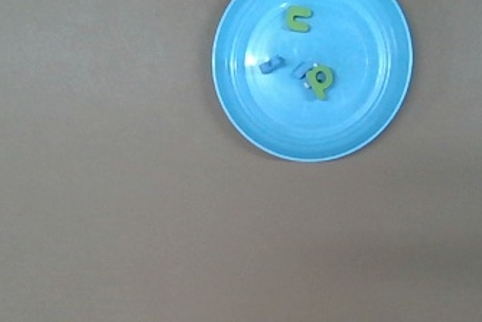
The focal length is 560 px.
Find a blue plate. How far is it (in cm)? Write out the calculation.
Position in the image: (315, 10)
Edges: (212, 59), (412, 59)
Apparent size = 412 - 212 = 200 px
Real size: about 19.9 cm
Distance from the camera = focal length * real size / apparent size = 560 * 19.9 / 200 = 55.7 cm
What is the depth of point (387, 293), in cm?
62.7
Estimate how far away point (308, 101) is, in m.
0.58
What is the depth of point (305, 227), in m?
0.62
